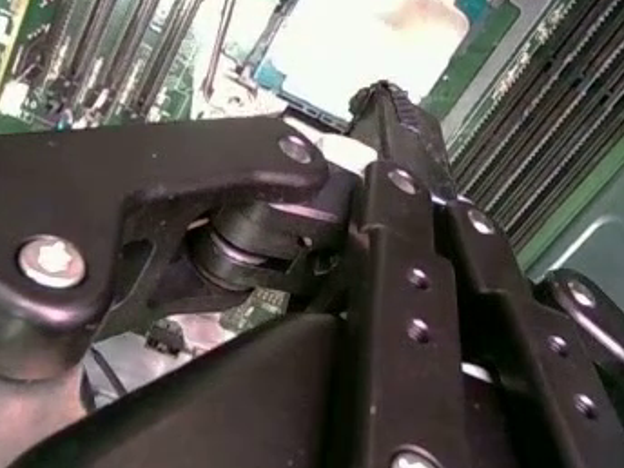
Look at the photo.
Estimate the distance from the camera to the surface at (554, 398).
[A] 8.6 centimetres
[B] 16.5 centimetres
A
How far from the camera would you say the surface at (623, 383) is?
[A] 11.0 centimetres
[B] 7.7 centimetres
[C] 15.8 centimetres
A
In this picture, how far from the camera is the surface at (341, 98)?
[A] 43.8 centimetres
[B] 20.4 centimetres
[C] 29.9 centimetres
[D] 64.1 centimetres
B
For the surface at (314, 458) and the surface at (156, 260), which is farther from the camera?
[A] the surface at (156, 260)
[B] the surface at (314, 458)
A
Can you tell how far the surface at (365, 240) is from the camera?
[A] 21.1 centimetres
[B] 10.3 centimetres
B
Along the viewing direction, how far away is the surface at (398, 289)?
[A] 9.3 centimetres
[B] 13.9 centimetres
A
